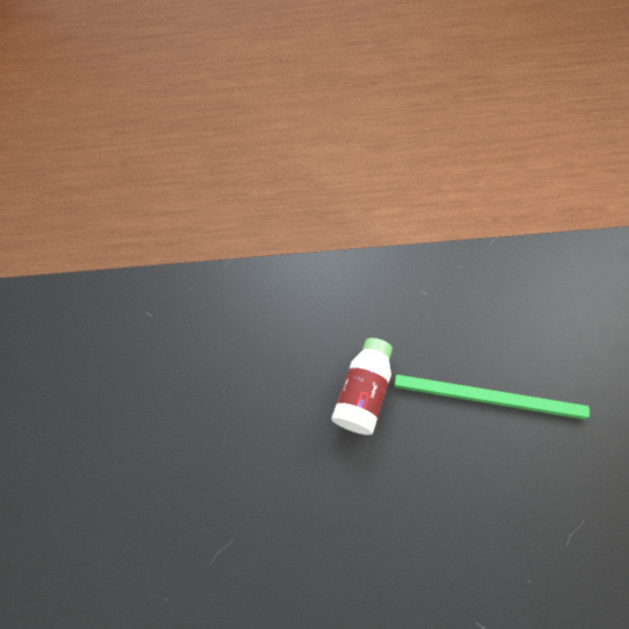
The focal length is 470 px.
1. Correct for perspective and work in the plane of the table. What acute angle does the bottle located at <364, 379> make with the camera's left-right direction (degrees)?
70 deg.
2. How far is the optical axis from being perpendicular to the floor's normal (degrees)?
63 deg.
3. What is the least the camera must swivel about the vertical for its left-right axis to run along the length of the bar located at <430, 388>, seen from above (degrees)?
11 deg.
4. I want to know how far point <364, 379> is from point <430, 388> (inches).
3 inches.
